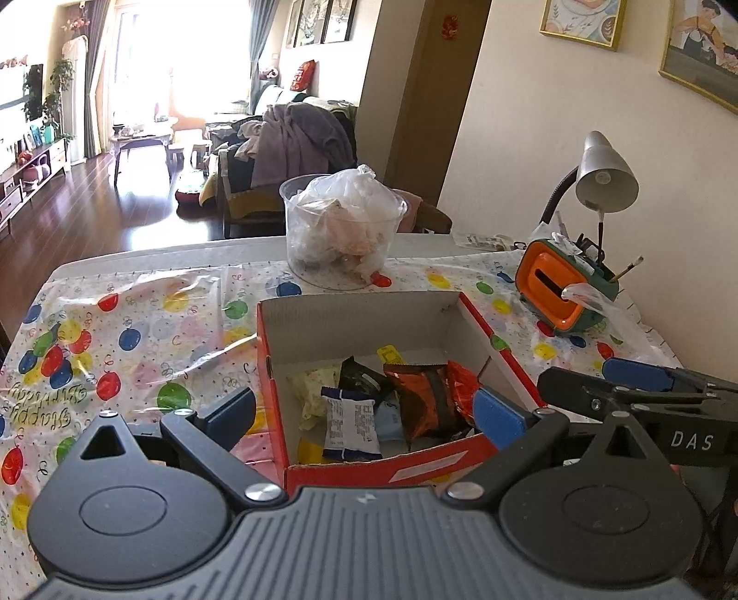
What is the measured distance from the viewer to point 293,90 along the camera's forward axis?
9.208 ft

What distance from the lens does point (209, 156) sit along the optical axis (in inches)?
92.26

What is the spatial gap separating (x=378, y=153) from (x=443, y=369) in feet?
7.072

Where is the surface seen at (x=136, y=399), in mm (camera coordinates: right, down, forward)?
(-286, 115, 353)

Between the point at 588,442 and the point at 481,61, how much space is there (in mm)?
1430

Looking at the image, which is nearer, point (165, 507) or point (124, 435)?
point (165, 507)

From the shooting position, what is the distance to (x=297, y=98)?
2617 mm

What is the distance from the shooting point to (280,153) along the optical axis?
1769mm

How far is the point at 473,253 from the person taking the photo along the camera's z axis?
84.3 centimetres

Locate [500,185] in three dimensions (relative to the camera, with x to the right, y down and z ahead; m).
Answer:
(0.484, -0.438, 1.118)

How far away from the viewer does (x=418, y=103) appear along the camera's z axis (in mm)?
2102

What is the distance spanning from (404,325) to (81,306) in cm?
53.1

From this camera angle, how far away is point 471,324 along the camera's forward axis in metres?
0.454

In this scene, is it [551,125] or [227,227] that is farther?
[227,227]

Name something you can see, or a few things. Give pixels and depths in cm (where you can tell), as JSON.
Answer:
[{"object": "white-and-blue packet", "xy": [351, 427], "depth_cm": 35.0}, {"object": "red cardboard box", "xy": [272, 369]}, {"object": "dark packet", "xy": [362, 376], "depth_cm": 42.2}, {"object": "balloon-print cloth", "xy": [139, 332], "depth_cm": 43.8}, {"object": "orange-red packet", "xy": [427, 397], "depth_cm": 36.2}]

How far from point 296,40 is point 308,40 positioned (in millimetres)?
466

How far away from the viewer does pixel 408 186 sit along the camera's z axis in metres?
2.511

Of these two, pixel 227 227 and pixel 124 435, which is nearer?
pixel 124 435
